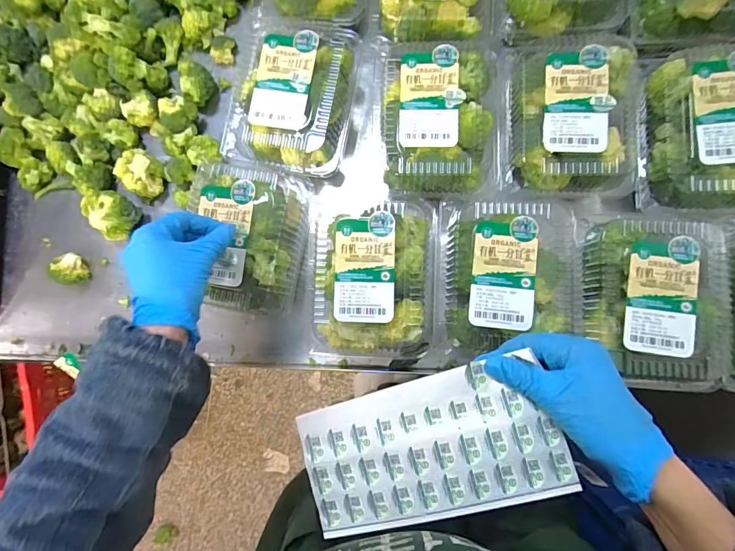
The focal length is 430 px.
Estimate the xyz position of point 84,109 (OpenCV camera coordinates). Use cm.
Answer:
(-37.5, -22.0, 57.3)

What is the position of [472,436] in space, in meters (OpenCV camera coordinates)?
(0.083, 0.128, 0.344)

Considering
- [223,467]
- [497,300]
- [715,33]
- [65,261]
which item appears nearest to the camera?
[497,300]

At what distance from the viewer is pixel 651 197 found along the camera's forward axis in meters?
0.464

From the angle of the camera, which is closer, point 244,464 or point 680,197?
point 680,197

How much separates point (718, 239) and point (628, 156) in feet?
0.397

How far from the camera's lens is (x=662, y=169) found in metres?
0.441

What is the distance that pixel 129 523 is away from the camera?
310 mm

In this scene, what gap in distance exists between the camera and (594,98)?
1.432 feet

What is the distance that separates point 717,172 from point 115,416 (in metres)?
0.575

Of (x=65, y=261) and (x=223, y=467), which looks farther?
(x=223, y=467)

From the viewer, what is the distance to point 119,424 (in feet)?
0.979

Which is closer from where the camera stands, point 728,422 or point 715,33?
point 715,33

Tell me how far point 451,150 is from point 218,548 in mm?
1514

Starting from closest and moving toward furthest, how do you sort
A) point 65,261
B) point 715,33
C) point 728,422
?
point 715,33
point 65,261
point 728,422

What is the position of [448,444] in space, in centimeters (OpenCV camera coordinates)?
(6.5, 13.5, 34.6)

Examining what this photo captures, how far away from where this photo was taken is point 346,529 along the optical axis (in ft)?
1.180

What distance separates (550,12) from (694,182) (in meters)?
0.244

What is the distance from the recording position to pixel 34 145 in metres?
0.587

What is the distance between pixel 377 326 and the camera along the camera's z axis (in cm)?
44.9

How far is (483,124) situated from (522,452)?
0.319 m

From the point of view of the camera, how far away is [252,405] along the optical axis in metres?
1.451

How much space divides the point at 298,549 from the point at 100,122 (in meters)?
0.583
